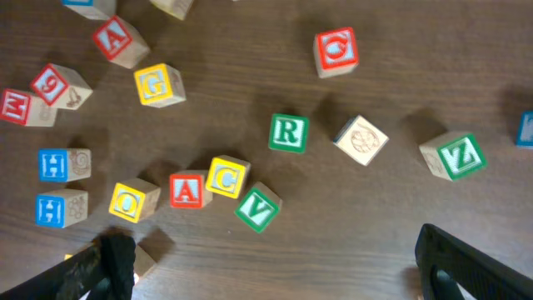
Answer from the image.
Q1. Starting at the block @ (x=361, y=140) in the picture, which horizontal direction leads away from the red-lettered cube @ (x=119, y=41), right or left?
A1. right

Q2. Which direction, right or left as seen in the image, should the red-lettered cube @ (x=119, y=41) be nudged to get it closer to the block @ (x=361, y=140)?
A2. right

